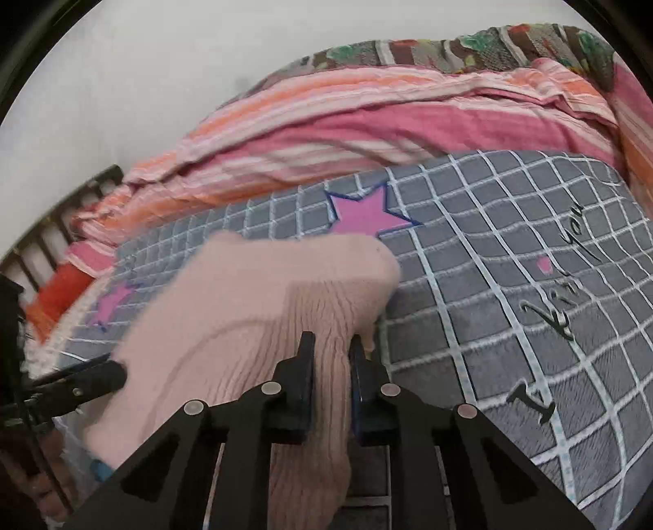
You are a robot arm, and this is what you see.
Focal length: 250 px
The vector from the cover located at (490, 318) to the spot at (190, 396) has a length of 17.8 cm.
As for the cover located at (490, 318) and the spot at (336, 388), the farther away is the cover located at (490, 318).
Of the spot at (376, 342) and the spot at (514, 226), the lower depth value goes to the spot at (376, 342).
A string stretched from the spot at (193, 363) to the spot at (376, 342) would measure 11.5 cm.
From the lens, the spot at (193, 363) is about 12.3 cm away.
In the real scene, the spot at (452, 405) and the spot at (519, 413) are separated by 3.7 cm, point to point.
